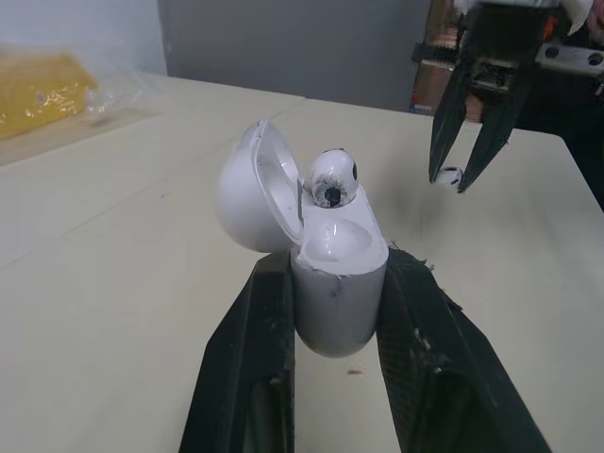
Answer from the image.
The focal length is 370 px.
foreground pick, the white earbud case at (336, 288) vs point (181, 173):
the white earbud case at (336, 288)
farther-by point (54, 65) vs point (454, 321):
382 mm
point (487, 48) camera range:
196 mm
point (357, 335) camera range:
80 mm
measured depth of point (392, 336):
71 mm
